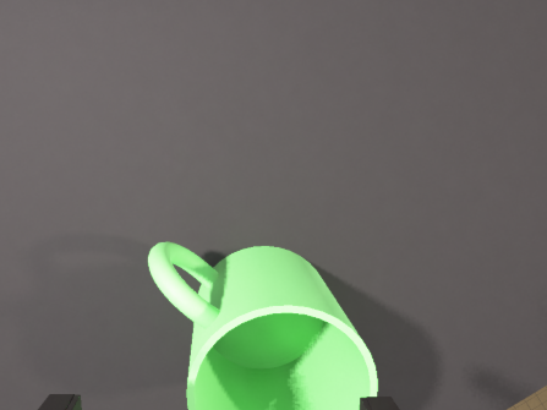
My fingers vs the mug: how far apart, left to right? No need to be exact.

Right 1 inch

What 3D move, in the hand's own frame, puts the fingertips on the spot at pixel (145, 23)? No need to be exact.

Left 2 inches, up 5 inches, forward 5 inches

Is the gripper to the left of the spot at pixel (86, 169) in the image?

No

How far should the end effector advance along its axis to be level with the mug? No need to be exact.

5 inches

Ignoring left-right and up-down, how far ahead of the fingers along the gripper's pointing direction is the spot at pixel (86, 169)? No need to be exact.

5 inches

